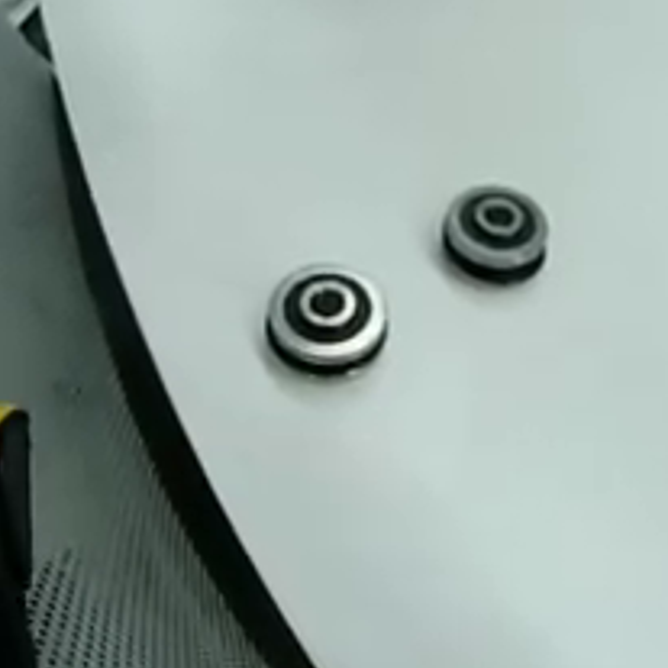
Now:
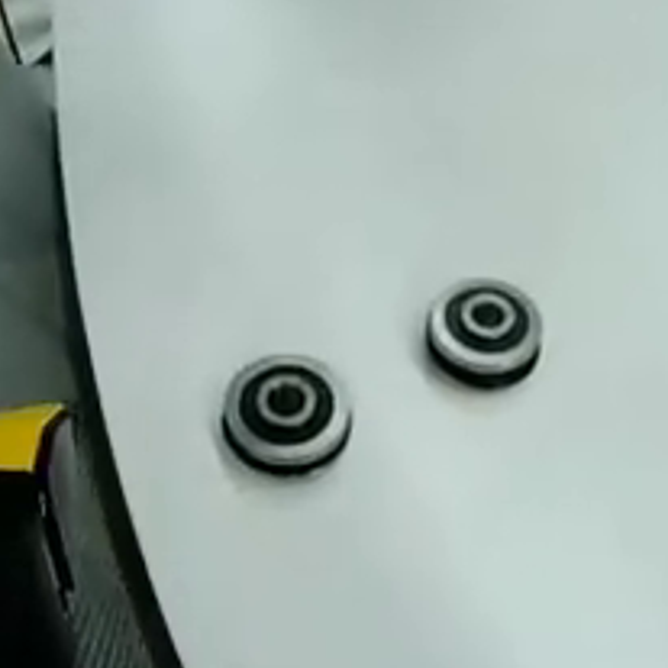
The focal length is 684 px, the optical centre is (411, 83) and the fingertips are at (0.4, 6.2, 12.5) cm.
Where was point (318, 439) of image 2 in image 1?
[359, 337]
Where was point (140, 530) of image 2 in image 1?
[194, 441]
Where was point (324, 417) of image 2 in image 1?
[363, 317]
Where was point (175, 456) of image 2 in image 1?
[222, 368]
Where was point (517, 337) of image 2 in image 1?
[527, 235]
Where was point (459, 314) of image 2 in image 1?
[473, 216]
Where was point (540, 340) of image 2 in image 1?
[546, 238]
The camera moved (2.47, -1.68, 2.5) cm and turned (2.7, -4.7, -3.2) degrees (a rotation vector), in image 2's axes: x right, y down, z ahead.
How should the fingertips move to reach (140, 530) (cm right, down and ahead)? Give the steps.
Same point in image 1: (194, 441)
Lens distortion: too large to triangulate
Estimated depth ≈ 17.1 cm
Right of the camera ≈ -8.6 cm
Down from the camera ≈ 14.2 cm
From the fingertips = (right, down, depth) − fingertips = (-8.6, 14.2, 17.1) − (0.4, 6.2, 12.5) = (-9.0, 8.0, 4.6) cm
Between the fingers? no
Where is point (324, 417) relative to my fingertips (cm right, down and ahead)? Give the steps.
Same point in image 1: (363, 317)
Lens distortion: large, but it mostly cancels out here
With the camera's turn undone = (363, 317) rotated by (-2.7, 4.7, 3.2) degrees = (405, 351)
Shift in x = 405 − 324 = 81 px
Pixels from centre = 405 − 411 = -6 px
Depth = (focal length × move right − pixels from centre × move ahead) ÷ shift = (684 × 2.47 − (-6) × 2.5) ÷ 81 = (1689.48 − (-15)) ÷ 81 = 1704.48 ÷ 81 = 21.0 cm
Right of the camera ≈ -2.9 cm
Down from the camera ≈ 11.3 cm
From the fingertips = (right, down, depth) − fingertips = (-2.9, 11.3, 21.0) − (0.4, 6.2, 12.5) = (-3.3, 5.1, 8.5) cm
Between the fingers? no
